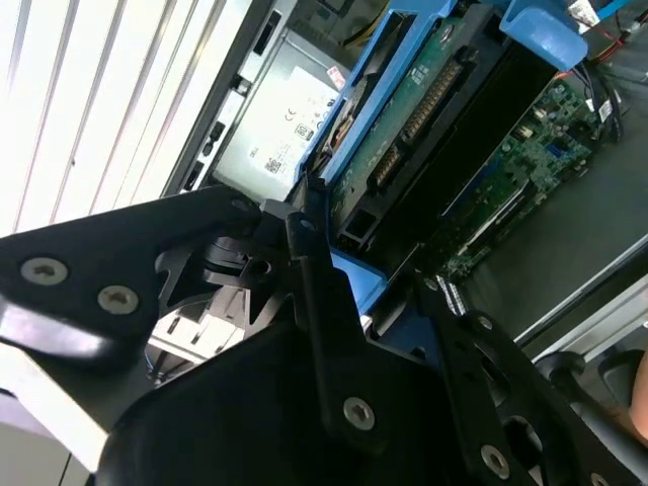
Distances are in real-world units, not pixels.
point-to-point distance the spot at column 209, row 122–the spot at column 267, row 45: 63 millimetres.
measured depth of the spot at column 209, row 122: 269 millimetres.
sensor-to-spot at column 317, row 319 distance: 79 millimetres.
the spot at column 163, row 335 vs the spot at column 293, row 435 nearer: The spot at column 293, row 435.
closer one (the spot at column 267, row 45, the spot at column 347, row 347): The spot at column 347, row 347.
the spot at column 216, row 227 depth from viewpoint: 99 millimetres.
